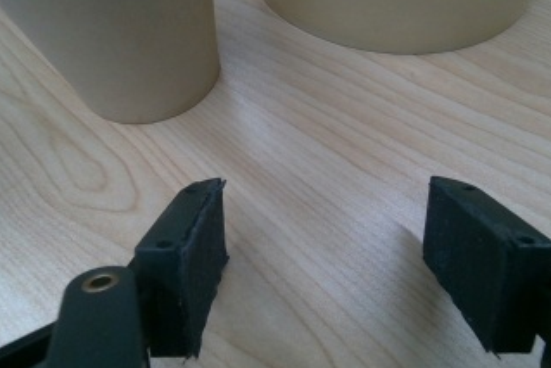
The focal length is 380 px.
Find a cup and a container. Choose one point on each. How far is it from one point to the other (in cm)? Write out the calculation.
Cup: pixel (113, 40), depth ≈ 10.0 cm
Container: pixel (398, 4), depth ≈ 13.1 cm
Gap across the image ≈ 8.8 cm
Depth gap = 13.1 - 10.0 = 3.1 cm
Total distance = √(gap across the image² + depth gap²) = √(8.8² + 3.1²) = 9.3 cm
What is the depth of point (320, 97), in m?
0.137
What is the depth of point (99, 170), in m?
0.121
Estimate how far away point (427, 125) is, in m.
0.131
